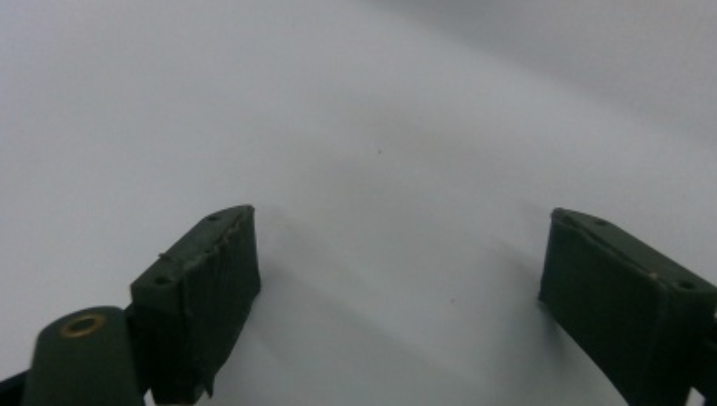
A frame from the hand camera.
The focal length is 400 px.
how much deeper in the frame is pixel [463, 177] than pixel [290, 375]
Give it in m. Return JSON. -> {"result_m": 0.024}
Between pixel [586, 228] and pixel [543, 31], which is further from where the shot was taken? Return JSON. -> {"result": "pixel [543, 31]"}
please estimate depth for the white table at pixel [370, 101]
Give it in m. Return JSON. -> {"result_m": 0.132}
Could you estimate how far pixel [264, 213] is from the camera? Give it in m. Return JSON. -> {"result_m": 0.114}
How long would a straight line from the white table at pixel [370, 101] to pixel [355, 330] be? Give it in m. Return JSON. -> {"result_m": 0.074}
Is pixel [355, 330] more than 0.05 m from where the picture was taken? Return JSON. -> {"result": true}
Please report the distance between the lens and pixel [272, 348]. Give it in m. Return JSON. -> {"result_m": 0.098}
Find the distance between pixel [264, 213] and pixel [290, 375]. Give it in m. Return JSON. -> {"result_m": 0.044}
